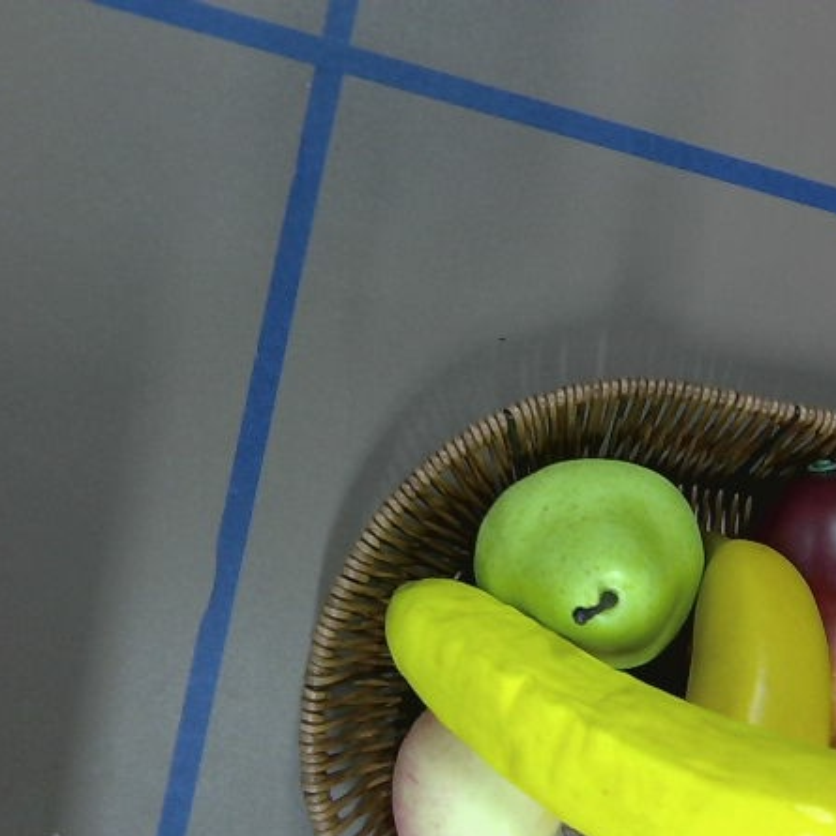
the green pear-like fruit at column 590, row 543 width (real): 0.068 meters.
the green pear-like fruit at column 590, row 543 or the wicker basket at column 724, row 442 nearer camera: The green pear-like fruit.
